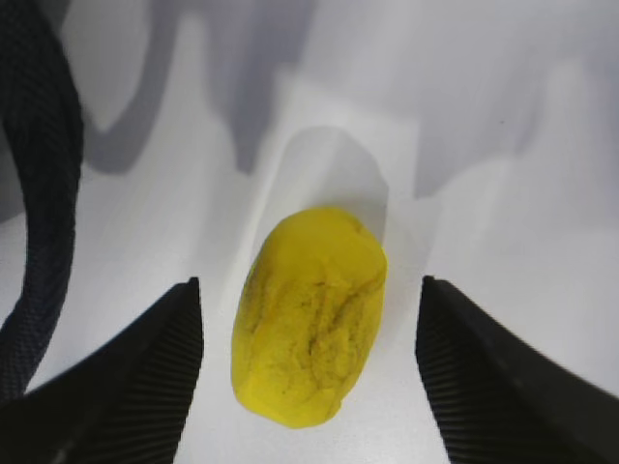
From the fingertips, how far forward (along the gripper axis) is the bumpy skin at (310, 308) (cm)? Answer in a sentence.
The approach depth from the fingertips to the bumpy skin at (310, 308) is about 1.5 centimeters.

